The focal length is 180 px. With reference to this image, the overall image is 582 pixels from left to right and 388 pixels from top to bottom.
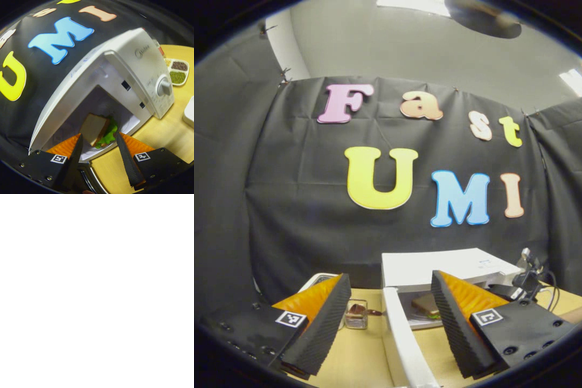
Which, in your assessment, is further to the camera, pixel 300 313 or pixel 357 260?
pixel 357 260

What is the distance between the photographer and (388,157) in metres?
0.819

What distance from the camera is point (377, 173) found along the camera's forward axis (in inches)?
31.59

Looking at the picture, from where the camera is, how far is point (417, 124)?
2.831 ft

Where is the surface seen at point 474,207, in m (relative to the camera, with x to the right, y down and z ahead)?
(0.461, 0.081, 0.842)

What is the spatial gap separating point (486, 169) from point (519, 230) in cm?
51.0

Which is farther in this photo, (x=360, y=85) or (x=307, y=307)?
(x=360, y=85)

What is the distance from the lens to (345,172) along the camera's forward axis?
30.32 inches

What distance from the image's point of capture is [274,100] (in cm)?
71.0

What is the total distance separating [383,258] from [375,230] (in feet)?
0.624

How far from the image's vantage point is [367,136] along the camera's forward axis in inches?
32.15

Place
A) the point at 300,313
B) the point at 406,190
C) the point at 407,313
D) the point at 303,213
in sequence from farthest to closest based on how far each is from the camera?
1. the point at 406,190
2. the point at 303,213
3. the point at 407,313
4. the point at 300,313

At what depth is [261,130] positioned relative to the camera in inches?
26.82

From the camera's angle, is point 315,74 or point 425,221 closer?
point 425,221

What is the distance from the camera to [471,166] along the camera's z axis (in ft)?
2.886

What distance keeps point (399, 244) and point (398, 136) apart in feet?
1.992

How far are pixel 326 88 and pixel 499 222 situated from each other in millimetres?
1385

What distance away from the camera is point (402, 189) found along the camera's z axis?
0.800 m

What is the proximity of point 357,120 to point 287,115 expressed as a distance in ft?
1.343

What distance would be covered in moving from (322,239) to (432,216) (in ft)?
1.738

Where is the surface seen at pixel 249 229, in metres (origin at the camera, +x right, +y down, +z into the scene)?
(-0.672, 0.189, 0.620)

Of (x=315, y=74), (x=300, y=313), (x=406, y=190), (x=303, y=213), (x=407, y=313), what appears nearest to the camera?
(x=300, y=313)

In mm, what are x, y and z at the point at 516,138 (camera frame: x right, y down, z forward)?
(949, -475, 958)
